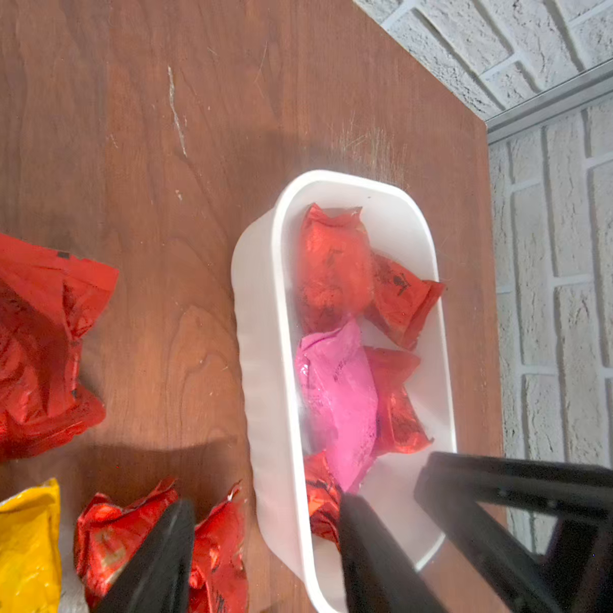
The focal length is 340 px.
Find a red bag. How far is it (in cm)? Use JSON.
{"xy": [40, 292], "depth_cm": 13.9}
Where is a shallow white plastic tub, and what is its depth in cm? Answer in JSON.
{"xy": [268, 330], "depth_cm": 19.4}
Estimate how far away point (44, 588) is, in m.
0.126
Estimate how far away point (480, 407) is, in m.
0.452
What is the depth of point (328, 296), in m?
0.235
